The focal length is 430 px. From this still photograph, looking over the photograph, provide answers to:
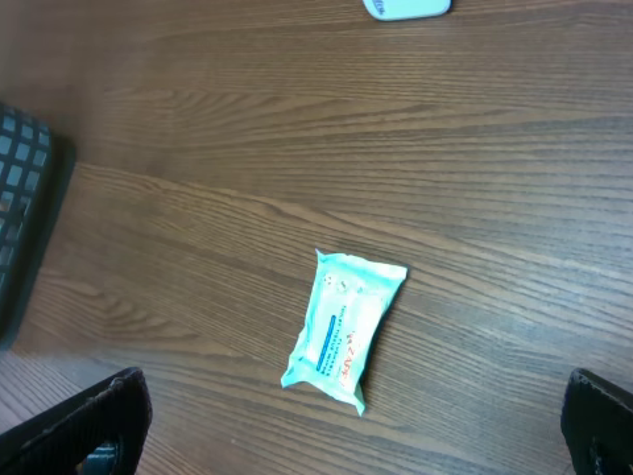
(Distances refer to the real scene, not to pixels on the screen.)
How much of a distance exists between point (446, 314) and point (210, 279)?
0.879 ft

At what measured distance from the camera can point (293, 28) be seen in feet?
1.671

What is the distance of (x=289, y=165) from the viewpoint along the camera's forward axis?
1.535 feet

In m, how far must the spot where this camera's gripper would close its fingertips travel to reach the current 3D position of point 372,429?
0.300

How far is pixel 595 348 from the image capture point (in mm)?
290

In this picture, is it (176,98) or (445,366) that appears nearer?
(445,366)

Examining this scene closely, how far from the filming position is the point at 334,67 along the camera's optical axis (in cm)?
46.5

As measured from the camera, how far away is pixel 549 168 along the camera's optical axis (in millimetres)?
331

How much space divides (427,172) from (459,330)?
0.470ft

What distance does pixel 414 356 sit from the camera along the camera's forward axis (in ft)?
1.168

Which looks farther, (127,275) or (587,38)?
(127,275)

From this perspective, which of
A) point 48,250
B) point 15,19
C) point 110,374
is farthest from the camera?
point 15,19

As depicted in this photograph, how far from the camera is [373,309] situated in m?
0.357

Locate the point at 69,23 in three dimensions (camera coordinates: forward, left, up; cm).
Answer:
(79.2, 43.7, 38.1)

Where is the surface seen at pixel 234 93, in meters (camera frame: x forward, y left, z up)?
(0.537, 0.100, 0.179)

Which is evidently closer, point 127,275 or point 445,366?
point 445,366

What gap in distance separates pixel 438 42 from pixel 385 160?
127 millimetres

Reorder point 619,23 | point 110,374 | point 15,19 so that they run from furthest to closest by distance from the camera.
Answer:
1. point 15,19
2. point 110,374
3. point 619,23

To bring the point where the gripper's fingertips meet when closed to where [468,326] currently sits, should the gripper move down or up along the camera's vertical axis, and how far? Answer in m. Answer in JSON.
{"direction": "down", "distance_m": 0.038}

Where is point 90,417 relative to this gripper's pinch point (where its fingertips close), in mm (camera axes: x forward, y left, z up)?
(-16, 48, 3)

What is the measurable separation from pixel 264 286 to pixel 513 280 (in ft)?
0.802

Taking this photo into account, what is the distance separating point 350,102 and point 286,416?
31.8cm

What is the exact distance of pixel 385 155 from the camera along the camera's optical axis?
0.410 meters

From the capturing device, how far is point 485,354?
0.328m

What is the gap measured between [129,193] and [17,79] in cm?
45.7

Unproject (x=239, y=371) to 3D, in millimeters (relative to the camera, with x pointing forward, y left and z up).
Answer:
(445, 78, -137)

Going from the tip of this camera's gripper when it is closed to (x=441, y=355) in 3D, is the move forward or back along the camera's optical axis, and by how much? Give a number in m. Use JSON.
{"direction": "forward", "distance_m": 0.251}
